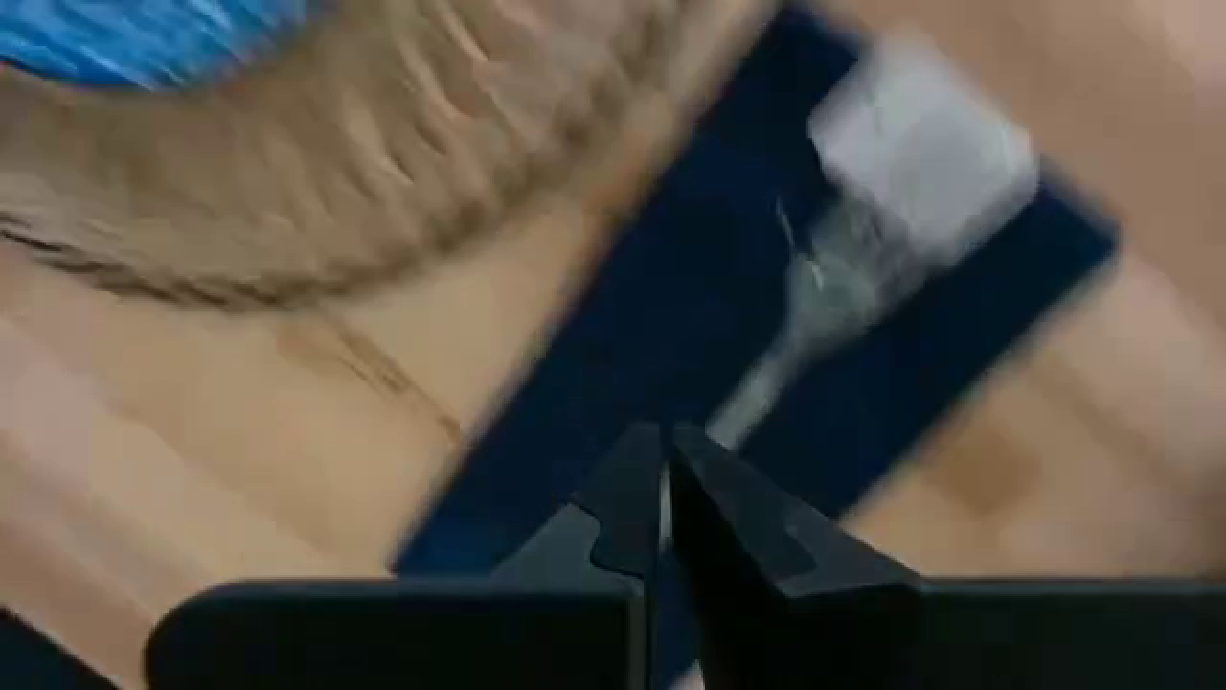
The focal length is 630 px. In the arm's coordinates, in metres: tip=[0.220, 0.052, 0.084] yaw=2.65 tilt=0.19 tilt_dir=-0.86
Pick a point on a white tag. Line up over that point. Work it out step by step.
White tag: at (926, 154)
Where the gripper would land: (696, 318)
Gap right in the picture ~ 0.064 m
Gap up in the picture ~ 0.051 m
Picture right, in the arm's axes = (cos(yaw), sin(yaw)) = (cos(2.65), sin(2.65)) = (-0.882, 0.472)
Picture up, in the arm's axes = (-sin(yaw), cos(yaw)) = (-0.472, -0.882)
Move = gap right * picture right + gap up * picture up = 0.064 * (-0.882, 0.472) + 0.051 * (-0.472, -0.882) = (-0.081, -0.015) m
Goal = tip + move = (0.220, 0.052) + (-0.081, -0.015) = (0.139, 0.037) m
Length of the move = sqrt((-0.081)**2 + (-0.015)**2) = 0.082 m
Lined up already (within 0.02 m)? 0.082 >= 0.02, so no
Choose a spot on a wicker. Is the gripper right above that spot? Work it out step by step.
Wicker: at (265, 188)
Where the gripper would land: (696, 318)
Gap right in the picture ~ -0.145 m
Gap up in the picture ~ 0.040 m
Picture right, in the arm's axes = (cos(yaw), sin(yaw)) = (cos(2.65), sin(2.65)) = (-0.882, 0.472)
Picture up, in the arm's axes = (-sin(yaw), cos(yaw)) = (-0.472, -0.882)
Move = gap right * picture right + gap up * picture up = -0.145 * (-0.882, 0.472) + 0.040 * (-0.472, -0.882) = (0.109, -0.104) m
Goal = tip + move = (0.220, 0.052) + (0.109, -0.104) = (0.329, -0.052) m
Length of the move = sqrt(0.109**2 + (-0.104)**2) = 0.151 m
Lined up (within 0.02 m)? 0.151 >= 0.02, so no
